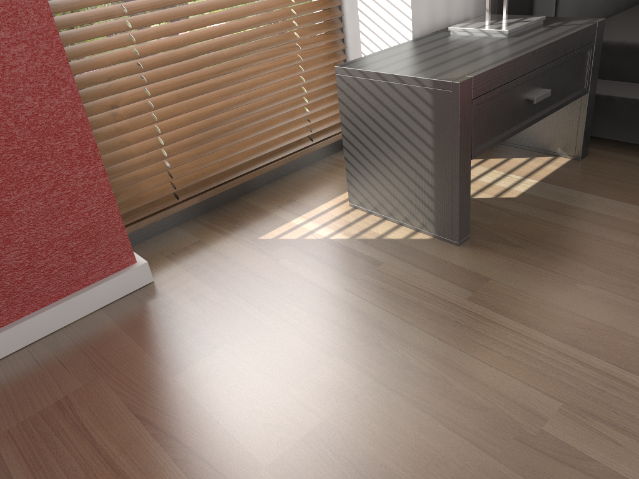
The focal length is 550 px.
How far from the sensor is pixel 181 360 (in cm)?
117

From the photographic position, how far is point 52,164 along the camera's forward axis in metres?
1.22

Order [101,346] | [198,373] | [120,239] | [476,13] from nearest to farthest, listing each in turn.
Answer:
[198,373] < [101,346] < [120,239] < [476,13]

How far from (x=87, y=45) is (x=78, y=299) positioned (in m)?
0.62

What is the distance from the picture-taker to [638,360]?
3.34ft

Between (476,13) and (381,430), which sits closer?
(381,430)

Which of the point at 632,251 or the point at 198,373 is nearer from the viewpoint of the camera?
the point at 198,373

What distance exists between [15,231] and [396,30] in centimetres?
124

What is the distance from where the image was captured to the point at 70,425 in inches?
41.4

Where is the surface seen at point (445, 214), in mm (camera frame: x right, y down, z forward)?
(322, -63, 1410)

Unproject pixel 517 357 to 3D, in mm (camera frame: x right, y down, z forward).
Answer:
(381, 226, 1063)

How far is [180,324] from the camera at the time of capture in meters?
1.28

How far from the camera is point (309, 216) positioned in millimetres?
1670

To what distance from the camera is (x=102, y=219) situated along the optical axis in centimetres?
133

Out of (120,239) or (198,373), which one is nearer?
(198,373)

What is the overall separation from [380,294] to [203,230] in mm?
645

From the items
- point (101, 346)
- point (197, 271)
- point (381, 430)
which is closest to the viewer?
point (381, 430)

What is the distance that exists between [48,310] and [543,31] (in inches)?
58.3

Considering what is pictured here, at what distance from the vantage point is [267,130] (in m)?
1.79

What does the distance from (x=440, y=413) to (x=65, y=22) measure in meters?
1.20

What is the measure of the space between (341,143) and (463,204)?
0.81m

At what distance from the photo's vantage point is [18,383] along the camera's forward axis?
1171mm

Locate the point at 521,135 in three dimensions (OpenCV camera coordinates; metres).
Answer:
(0.69, -0.36, 1.89)
